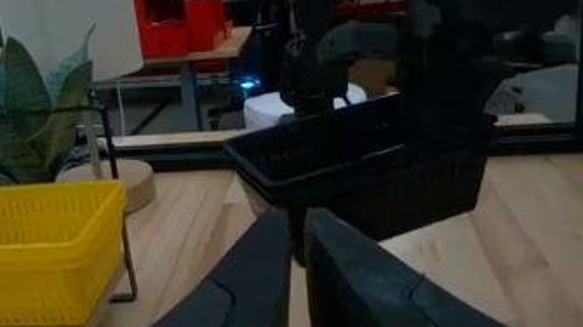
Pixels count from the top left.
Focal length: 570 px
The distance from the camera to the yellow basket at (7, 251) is 369 millimeters.
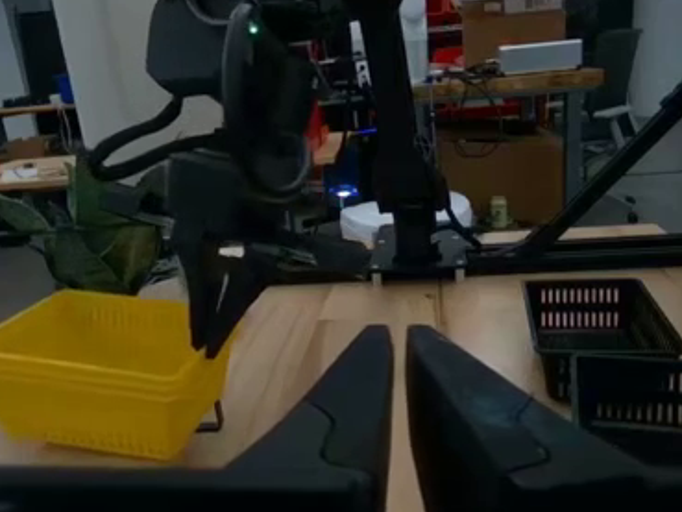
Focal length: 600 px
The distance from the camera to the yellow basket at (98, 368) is 383 millimeters.
